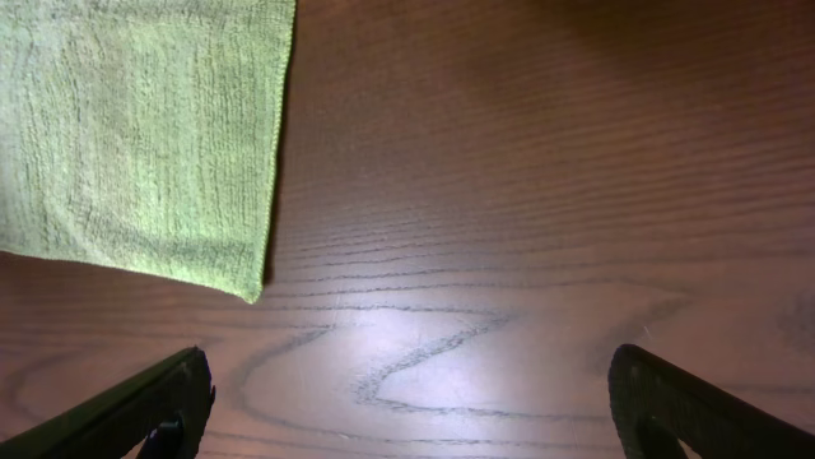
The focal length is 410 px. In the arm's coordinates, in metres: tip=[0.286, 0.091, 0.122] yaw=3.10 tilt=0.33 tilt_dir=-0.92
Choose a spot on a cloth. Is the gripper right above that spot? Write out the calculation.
Cloth: at (143, 78)
Spot straight below the gripper: (457, 249)
Offset right in the image ≈ -0.187 m
Offset up in the image ≈ 0.094 m
Image right, in the arm's axes = (cos(yaw), sin(yaw)) = (cos(3.10), sin(3.10)) = (-0.999, 0.042)
Image up, in the arm's axes = (-sin(yaw), cos(yaw)) = (-0.042, -0.999)
Move = offset right * image right + offset up * image up = -0.187 * (-0.999, 0.042) + 0.094 * (-0.042, -0.999) = (0.183, -0.102) m
New position = tip + move = (0.286, 0.091) + (0.183, -0.102) = (0.469, -0.011) m
Length of the move = sqrt(0.183^2 + (-0.102)^2) = 0.210 m
Lined up (within 0.02 m)? 0.210 >= 0.02, so no
